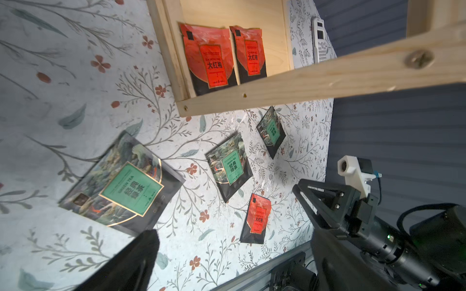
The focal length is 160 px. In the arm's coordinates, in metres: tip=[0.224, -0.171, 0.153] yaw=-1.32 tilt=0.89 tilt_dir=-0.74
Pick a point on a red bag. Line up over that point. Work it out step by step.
Red bag: pixel (207, 44)
Where the gripper would land: (149, 189)
Gap right in the picture ≈ 0.064 m
Gap up in the picture ≈ 0.168 m
Picture right, in the arm's axes = (cos(yaw), sin(yaw)) = (cos(-1.32), sin(-1.32)) = (0.248, -0.969)
Picture up, in the arm's axes = (-sin(yaw), cos(yaw)) = (0.969, 0.248)
Move = gap right × picture right + gap up × picture up = 0.064 × (0.248, -0.969) + 0.168 × (0.969, 0.248) = (0.179, -0.020) m
New position = tip + move = (0.224, -0.171) + (0.179, -0.020) = (0.403, -0.191) m
Length of the move = √(0.179² + (-0.020)²) = 0.180 m
Lined up before the move (within 0.02 m)? 0.180 ≥ 0.02, so no
